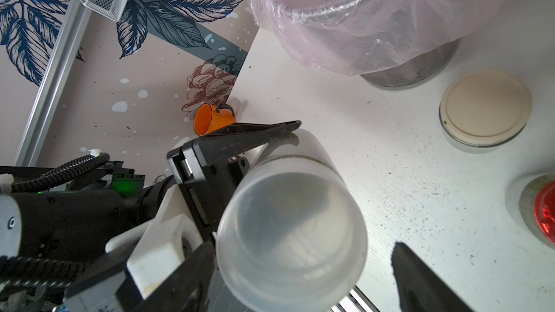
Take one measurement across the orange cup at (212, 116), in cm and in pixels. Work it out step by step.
Actual size: about 11.4 cm
Edge pixels: (194, 123), (232, 110)
Apparent size = sqrt((232 - 194)^2 + (123 - 110)^2) = 40 px
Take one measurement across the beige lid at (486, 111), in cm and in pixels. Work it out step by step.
Actual size: about 7.8 cm
Edge pixels: (473, 74), (499, 144)
Apparent size = sqrt((499 - 473)^2 + (144 - 74)^2) = 75 px
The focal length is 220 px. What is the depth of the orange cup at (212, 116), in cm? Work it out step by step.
Distance from the camera = focal length * actual size / apparent size = 220 * 11.4 / 40 = 62.7 cm
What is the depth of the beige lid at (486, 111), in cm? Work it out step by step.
Distance from the camera = focal length * actual size / apparent size = 220 * 7.8 / 75 = 22.9 cm
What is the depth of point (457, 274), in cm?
31.8
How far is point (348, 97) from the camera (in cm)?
46.5
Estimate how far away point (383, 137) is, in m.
0.41
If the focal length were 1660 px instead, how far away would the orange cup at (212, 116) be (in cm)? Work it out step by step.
Distance from the camera = focal length * actual size / apparent size = 1660 * 11.4 / 40 = 473.1 cm
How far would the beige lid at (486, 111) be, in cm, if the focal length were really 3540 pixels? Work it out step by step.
Distance from the camera = focal length * actual size / apparent size = 3540 * 7.8 / 75 = 368.2 cm
